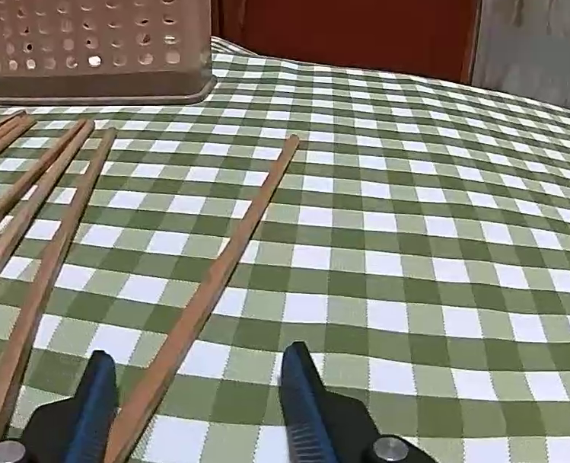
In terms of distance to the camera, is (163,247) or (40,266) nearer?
(40,266)

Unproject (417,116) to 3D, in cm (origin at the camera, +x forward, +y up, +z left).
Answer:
(31.5, 8.0, -9.5)

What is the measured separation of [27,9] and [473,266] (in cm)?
32.0

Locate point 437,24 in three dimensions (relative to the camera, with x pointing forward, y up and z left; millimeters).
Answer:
(597, 290, -227)

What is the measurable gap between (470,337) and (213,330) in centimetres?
8.8

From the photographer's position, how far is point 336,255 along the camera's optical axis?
0.182m

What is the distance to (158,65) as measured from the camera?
29.3 cm

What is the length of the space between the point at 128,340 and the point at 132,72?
0.725 ft

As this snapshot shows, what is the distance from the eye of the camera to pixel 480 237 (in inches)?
7.83

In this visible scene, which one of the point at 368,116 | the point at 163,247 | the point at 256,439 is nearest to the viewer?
the point at 256,439

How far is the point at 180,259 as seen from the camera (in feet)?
0.568

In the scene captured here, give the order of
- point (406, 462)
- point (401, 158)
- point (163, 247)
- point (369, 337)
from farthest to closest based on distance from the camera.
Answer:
point (401, 158), point (163, 247), point (369, 337), point (406, 462)

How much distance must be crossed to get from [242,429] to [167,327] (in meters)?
0.045

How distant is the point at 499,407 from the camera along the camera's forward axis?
12.6 centimetres

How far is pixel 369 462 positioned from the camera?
0.243 feet

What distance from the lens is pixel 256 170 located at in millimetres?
233

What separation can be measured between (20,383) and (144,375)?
0.129ft

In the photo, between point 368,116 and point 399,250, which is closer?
point 399,250

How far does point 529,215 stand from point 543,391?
0.372ft

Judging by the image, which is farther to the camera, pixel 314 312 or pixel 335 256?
pixel 335 256

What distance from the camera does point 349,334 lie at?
0.485 feet

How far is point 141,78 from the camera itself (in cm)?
29.9

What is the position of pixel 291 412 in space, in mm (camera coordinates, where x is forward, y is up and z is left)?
(108, -44, -3)
